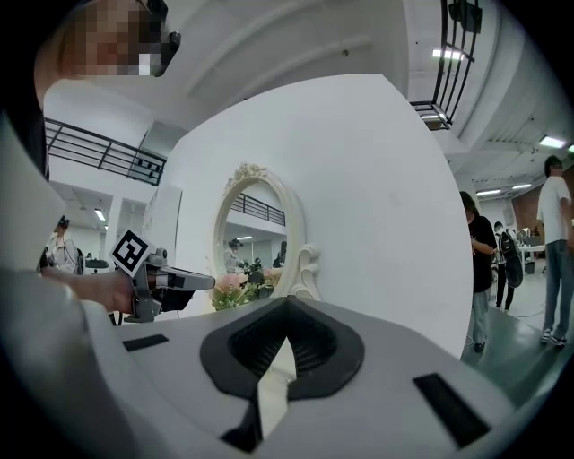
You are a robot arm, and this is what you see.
the point at (190, 211) depth estimate - 98.6 cm
est. distance the point at (190, 211) to the point at (300, 116) - 106.1 cm
the point at (382, 245)–the point at (384, 241) distance - 1.2 cm
depth to the point at (178, 144) - 201.3 cm
the point at (384, 241) distance from viewpoint - 35.0 cm
the point at (357, 212) camera distance - 40.0 cm
camera-to-point at (287, 263) distance - 44.2 cm
farther from camera (the point at (382, 245) vs the point at (300, 116)) - the point at (300, 116)
